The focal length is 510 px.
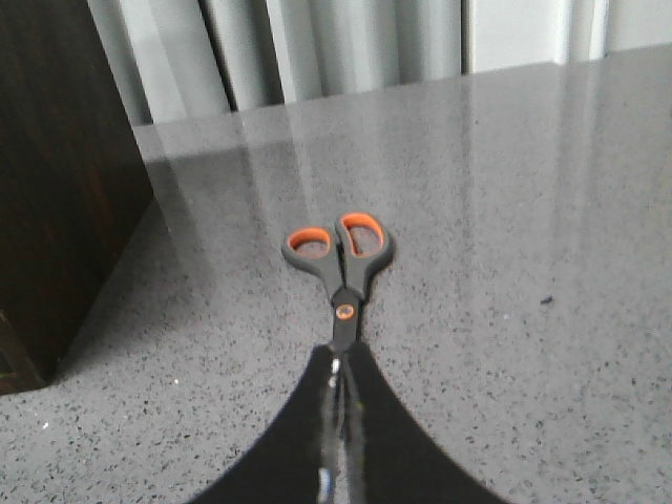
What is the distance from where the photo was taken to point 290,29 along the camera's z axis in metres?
0.666

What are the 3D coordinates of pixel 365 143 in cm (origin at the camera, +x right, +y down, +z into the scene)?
(2.8, -10.7, 56.4)

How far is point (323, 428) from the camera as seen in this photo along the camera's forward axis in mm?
79

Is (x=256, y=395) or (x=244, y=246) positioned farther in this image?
(x=244, y=246)

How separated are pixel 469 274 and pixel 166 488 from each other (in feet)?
0.697

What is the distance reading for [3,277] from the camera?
0.886 ft

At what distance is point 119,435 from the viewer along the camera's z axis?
26.1 cm

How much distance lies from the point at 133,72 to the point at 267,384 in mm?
569

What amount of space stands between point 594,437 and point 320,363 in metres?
0.179

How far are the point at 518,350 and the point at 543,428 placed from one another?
5.0 centimetres

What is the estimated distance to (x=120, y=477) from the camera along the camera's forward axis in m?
0.240

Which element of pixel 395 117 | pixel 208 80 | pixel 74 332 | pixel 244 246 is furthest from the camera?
pixel 208 80

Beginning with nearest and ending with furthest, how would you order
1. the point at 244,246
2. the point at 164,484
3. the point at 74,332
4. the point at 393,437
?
the point at 393,437 < the point at 164,484 < the point at 74,332 < the point at 244,246

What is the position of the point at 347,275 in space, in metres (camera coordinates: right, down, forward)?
(0.005, 0.023, 0.338)

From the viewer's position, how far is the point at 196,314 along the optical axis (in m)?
0.339

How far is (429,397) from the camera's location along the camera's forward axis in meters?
0.255

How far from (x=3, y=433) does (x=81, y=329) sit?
0.264 feet

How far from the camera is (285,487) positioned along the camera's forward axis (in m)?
0.064

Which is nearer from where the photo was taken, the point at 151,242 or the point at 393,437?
the point at 393,437

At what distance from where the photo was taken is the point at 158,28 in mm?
654

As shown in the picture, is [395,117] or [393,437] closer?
[393,437]

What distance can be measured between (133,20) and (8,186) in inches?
17.55

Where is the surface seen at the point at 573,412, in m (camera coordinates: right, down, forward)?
(0.106, 0.078, 0.236)
